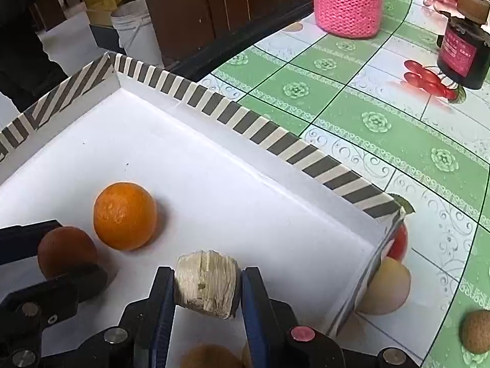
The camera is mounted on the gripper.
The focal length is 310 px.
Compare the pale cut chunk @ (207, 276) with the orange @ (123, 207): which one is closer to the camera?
The pale cut chunk is closer to the camera.
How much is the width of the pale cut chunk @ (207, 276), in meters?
Maybe 0.023 m.
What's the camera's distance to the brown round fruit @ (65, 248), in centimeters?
Around 13.5 cm.
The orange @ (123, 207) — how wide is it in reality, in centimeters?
roughly 3.1 cm
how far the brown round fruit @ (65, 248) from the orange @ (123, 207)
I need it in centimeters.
My estimate is 3.5 cm.
